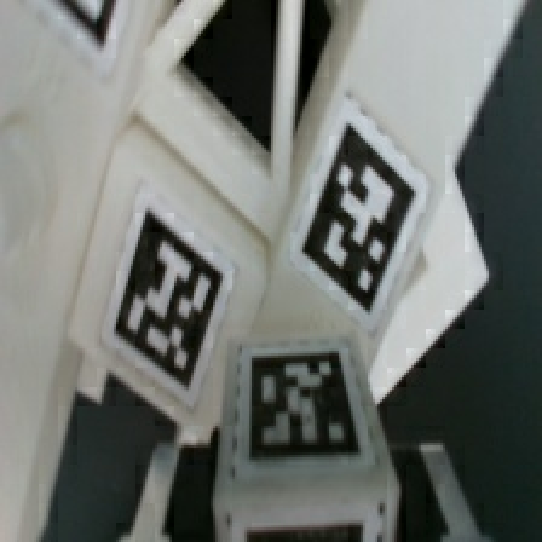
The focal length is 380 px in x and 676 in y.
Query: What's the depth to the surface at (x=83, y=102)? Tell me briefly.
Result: Maybe 87 millimetres.
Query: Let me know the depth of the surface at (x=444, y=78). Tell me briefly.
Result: Maybe 90 millimetres.
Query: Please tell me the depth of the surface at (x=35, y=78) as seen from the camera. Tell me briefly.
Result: Looks like 85 millimetres.
